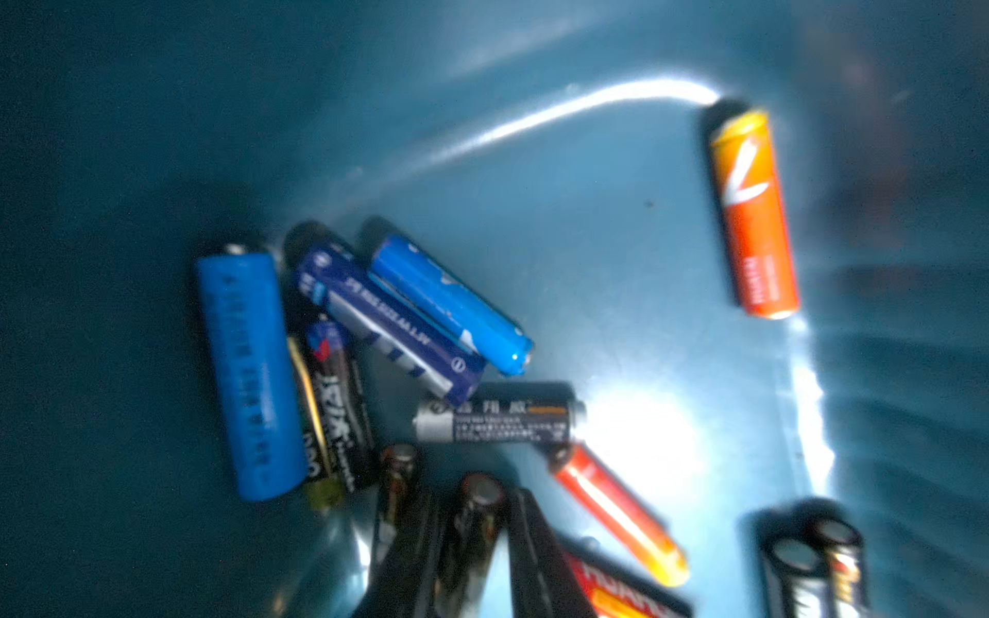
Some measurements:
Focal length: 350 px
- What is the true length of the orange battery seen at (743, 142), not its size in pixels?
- about 4 centimeters
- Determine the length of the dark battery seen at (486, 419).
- about 4 centimeters
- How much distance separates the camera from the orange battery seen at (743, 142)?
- about 7 centimeters
